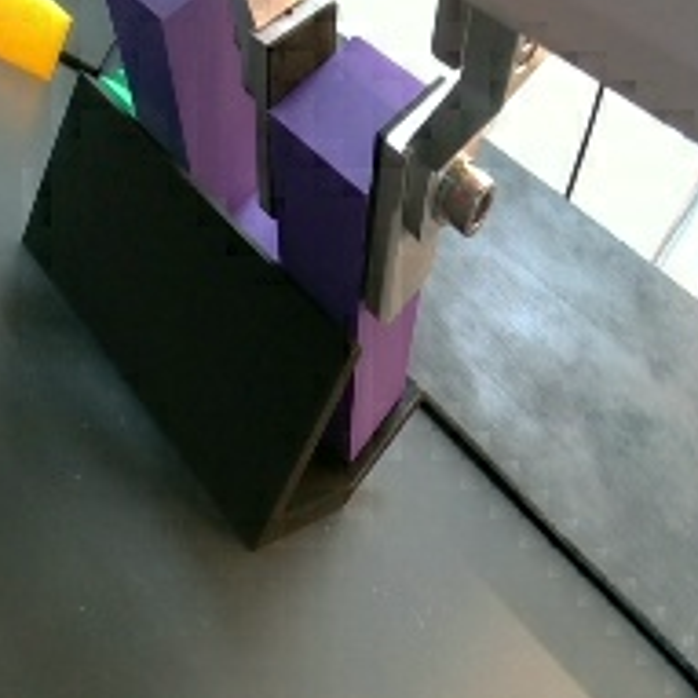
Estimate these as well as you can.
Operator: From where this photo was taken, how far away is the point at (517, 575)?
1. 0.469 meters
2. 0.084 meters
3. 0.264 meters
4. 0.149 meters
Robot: 3.
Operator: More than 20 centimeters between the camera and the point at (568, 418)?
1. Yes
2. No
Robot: 1.
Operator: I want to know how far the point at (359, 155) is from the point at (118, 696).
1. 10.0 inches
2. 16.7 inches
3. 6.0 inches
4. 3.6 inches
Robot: 4.
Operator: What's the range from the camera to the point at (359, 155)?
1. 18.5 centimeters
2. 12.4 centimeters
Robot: 2.
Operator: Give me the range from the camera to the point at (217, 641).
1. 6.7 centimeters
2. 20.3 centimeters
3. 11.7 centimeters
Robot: 3.
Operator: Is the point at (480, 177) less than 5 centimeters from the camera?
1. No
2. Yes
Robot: 1.
